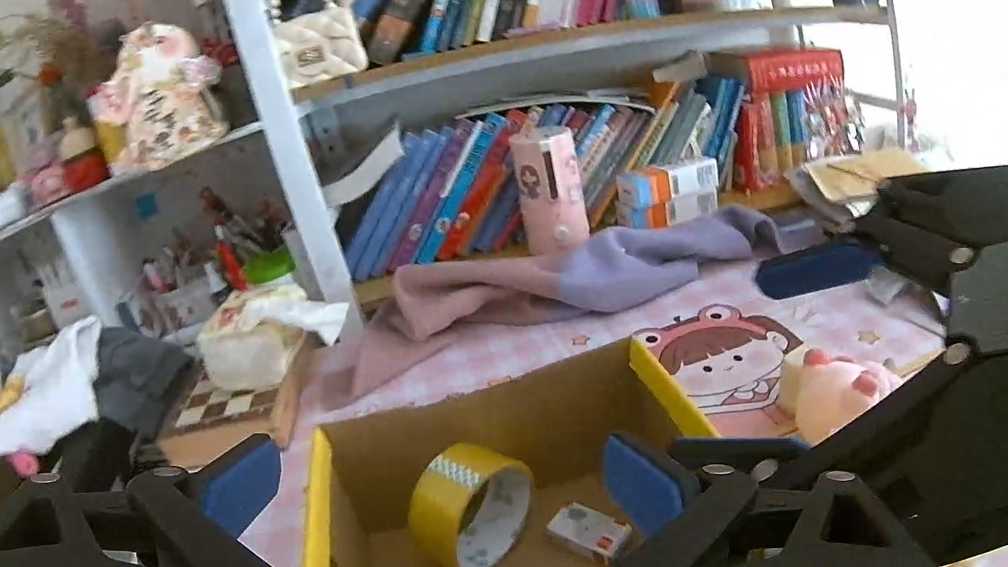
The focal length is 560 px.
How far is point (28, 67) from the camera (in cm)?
76.0
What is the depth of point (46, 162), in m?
0.68
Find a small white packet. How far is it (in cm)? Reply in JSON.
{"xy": [588, 529], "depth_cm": 36.0}
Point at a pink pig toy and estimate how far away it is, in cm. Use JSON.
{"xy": [839, 387], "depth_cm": 33.2}
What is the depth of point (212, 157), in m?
0.91
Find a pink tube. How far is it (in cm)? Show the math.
Location: (551, 192)
Opposite edges: (518, 193), (581, 182)
Size in the image = sqrt((581 - 518)^2 + (193 - 182)^2) = 64 px
Actual size: about 8.3 cm
Distance = focal length * actual size / size in the image = 560 * 8.3 / 64 = 72.6 cm
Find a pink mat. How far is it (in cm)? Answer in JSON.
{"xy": [487, 365], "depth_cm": 61.4}
